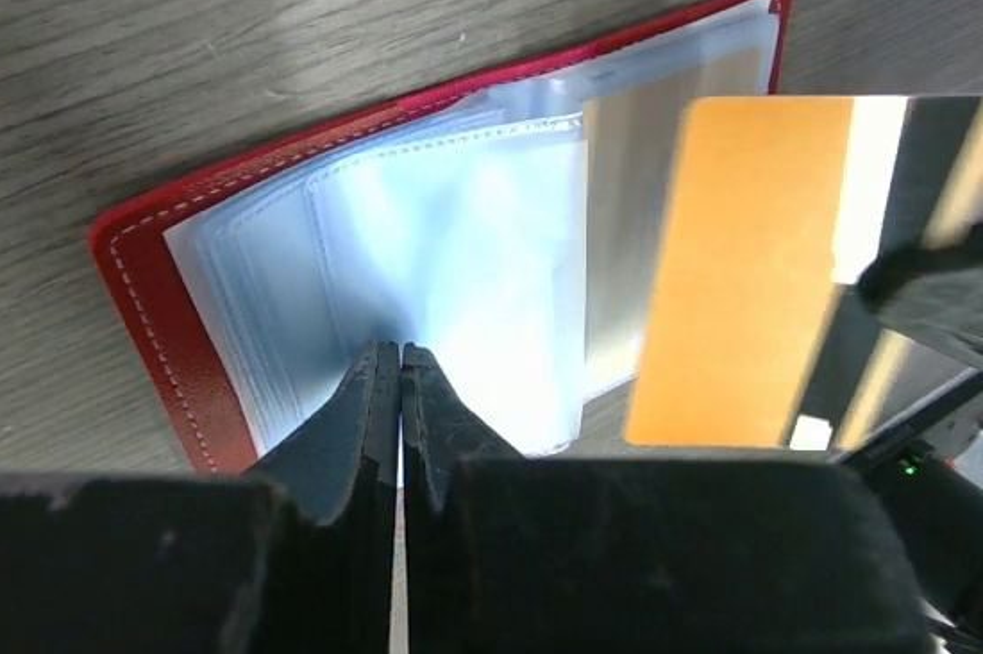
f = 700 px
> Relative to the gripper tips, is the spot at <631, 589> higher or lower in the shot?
The spot at <631, 589> is lower in the shot.
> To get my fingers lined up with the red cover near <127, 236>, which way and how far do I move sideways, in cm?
Estimate: 4.4 centimetres to the left.
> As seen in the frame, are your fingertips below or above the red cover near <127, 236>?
In the frame, the fingertips are below the red cover near <127, 236>.
